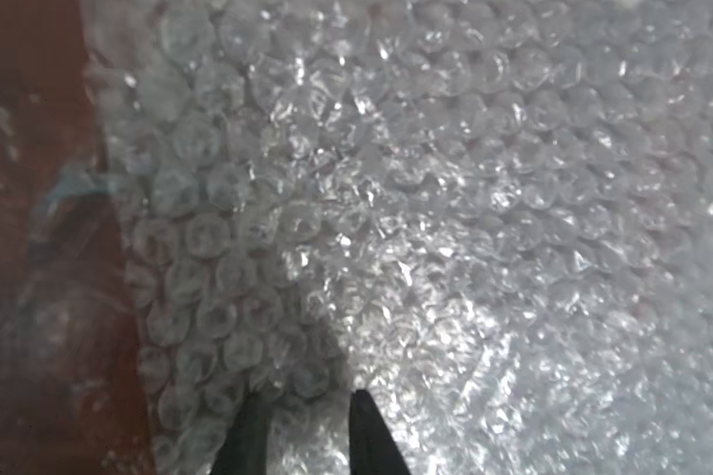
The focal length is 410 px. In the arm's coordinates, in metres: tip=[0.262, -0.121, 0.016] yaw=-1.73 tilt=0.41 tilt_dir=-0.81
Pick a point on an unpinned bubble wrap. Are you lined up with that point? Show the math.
Unpinned bubble wrap: pixel (490, 66)
Where the gripper would land: (301, 395)
Gap right in the picture ~ 0.045 m
Gap up in the picture ~ 0.074 m
Picture right, in the arm's axes = (cos(yaw), sin(yaw)) = (cos(-1.73), sin(-1.73)) = (-0.159, -0.987)
Picture up, in the arm's axes = (-sin(yaw), cos(yaw)) = (0.987, -0.159)
Move = gap right * picture right + gap up * picture up = 0.045 * (-0.159, -0.987) + 0.074 * (0.987, -0.159) = (0.066, -0.056) m
Target = tip + move = (0.262, -0.121) + (0.066, -0.056) = (0.328, -0.177) m
Distance to move = sqrt(0.066**2 + (-0.056)**2) = 0.087 m
Lined up (within 0.02 m)? 0.087 >= 0.02, so no
